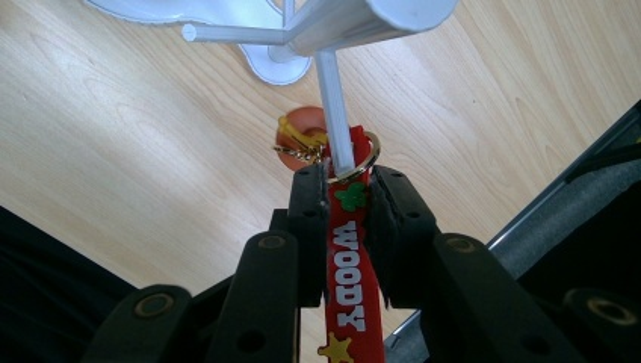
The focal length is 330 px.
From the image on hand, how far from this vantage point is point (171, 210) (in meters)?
0.322

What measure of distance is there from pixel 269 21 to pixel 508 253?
1.448 metres

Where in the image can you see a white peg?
[334,114]

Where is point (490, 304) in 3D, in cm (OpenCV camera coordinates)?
(2.9, 2.1, 5.6)

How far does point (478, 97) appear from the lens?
0.349 metres

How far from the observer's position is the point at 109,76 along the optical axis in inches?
10.94

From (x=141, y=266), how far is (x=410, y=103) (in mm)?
322

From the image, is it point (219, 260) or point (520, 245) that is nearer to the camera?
point (219, 260)

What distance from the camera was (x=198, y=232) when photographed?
1.095 feet

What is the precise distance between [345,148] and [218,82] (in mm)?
227

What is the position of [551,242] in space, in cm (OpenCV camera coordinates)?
(99.1, 26.4, 139.9)

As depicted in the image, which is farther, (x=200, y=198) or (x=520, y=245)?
(x=520, y=245)

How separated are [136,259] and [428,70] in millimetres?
350

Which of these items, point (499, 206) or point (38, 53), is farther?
point (499, 206)

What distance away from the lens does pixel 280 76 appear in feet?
0.960

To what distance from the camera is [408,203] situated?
0.084m

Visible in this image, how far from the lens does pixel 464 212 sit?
394 millimetres

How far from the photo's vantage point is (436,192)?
377mm
